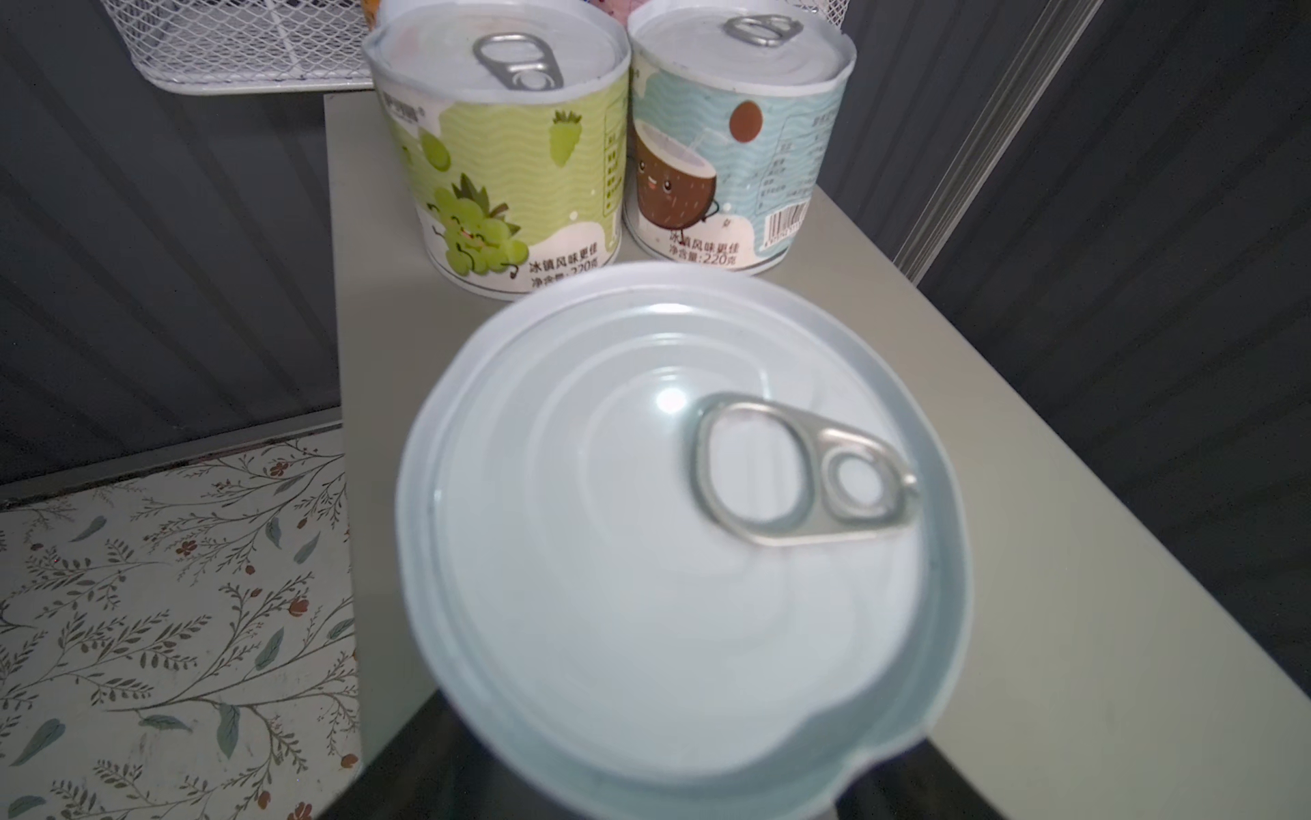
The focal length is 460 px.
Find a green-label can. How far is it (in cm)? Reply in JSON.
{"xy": [498, 78], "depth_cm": 12.2}
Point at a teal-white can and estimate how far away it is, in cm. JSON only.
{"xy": [739, 66], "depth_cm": 14.2}
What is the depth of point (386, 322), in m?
0.151
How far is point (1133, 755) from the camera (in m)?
0.104
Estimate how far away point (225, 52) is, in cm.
21.1
